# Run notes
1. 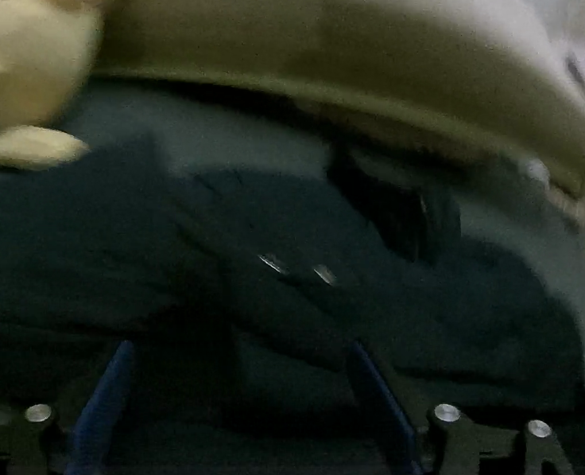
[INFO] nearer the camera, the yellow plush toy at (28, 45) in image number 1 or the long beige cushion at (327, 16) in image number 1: The yellow plush toy
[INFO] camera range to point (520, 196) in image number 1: 75.2 cm
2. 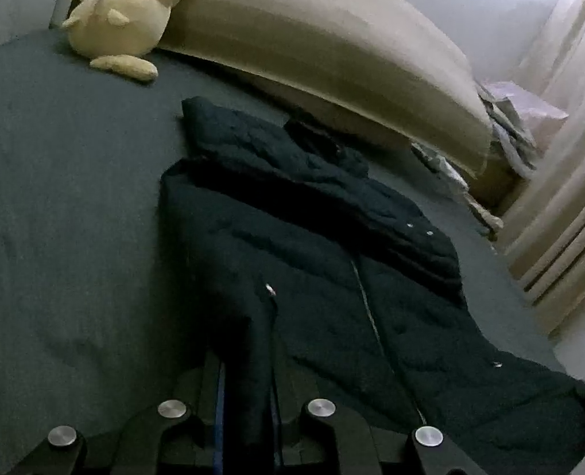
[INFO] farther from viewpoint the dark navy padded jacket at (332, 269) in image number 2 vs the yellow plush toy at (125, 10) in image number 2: The yellow plush toy
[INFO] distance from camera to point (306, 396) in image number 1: 17.8 cm
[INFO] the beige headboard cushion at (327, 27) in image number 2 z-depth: 71.9 cm
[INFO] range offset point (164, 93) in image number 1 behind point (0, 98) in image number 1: 23.5 cm
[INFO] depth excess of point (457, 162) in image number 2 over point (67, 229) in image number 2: 70.5 cm
